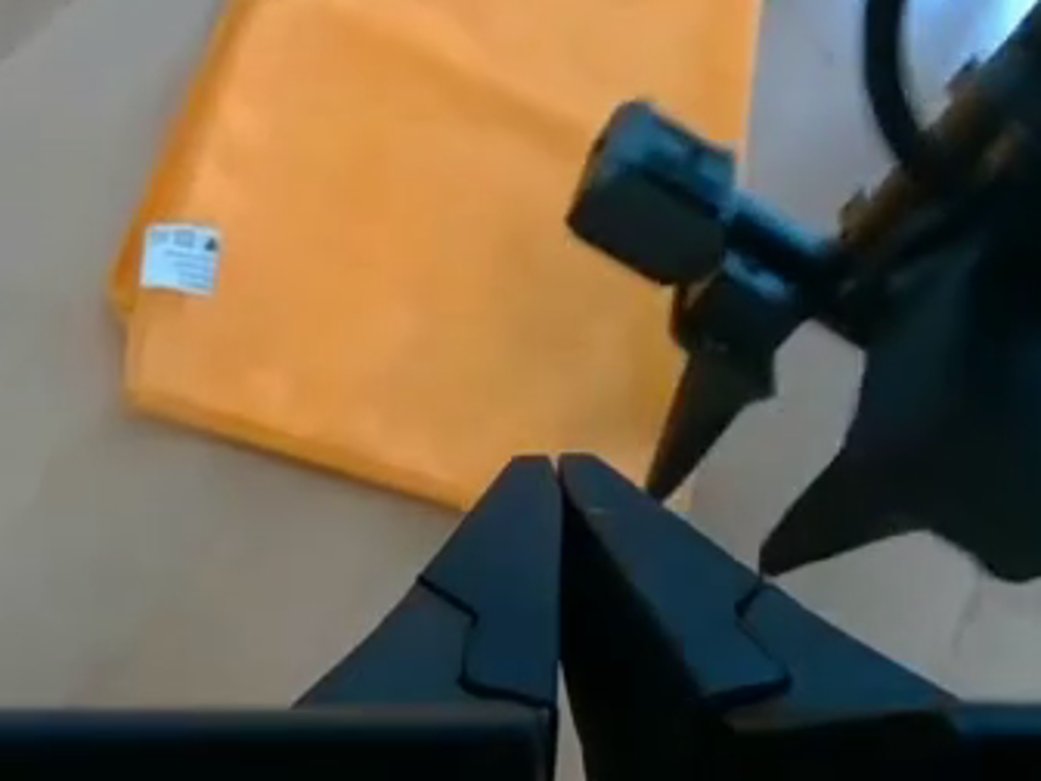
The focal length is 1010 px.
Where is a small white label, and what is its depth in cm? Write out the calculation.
Pixel: (181, 258)
Endpoints: (140, 258), (218, 258)
Size in pixels = 218 - 140 = 78 px
Actual size ≈ 2.3 cm
Distance = focal length × actual size / size in pixels = 1010 × 2.3 / 78 = 29.8 cm
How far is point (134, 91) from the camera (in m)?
0.319
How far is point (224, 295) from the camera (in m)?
0.308
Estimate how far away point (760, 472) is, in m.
0.356
